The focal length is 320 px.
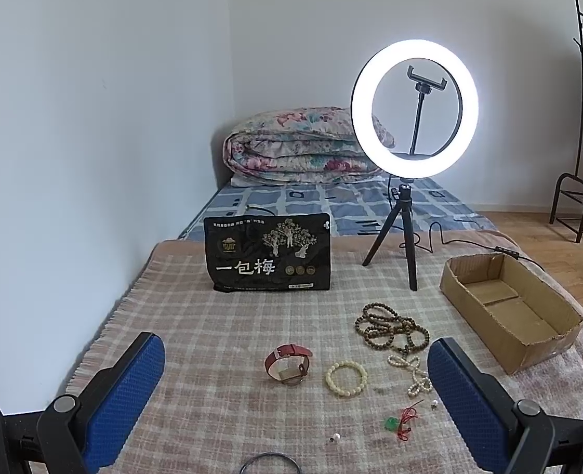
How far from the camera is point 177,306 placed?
0.57m

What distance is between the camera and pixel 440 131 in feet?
5.72

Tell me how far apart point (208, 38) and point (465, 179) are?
1708 millimetres

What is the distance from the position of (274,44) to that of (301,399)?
1.75 metres

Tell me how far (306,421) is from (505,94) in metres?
2.18

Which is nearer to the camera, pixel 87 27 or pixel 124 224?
pixel 87 27

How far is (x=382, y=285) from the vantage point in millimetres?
613

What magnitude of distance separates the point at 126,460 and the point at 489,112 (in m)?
2.28

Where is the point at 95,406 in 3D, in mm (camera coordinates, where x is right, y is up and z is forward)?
(-53, -45, 65)

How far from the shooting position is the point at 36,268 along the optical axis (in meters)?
0.35

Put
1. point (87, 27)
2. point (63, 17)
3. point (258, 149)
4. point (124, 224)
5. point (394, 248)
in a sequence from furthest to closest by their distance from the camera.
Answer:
point (258, 149) > point (394, 248) > point (124, 224) > point (87, 27) > point (63, 17)

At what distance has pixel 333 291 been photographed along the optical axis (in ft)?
1.98

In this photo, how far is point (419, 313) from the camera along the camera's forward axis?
517 millimetres

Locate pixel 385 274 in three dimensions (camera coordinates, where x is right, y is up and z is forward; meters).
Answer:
(0.198, -0.077, 0.650)

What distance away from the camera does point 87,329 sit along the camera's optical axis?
0.47 metres

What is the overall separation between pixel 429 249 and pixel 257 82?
139.3 cm

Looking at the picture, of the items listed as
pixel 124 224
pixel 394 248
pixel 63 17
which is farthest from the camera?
pixel 394 248

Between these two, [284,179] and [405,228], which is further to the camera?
[284,179]

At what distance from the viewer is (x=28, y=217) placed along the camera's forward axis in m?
0.34

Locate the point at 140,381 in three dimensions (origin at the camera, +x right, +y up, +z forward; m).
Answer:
(-0.049, -0.046, 0.088)

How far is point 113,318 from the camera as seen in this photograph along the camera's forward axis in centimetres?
52.1

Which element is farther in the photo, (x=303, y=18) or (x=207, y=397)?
(x=303, y=18)

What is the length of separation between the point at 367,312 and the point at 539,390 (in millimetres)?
326
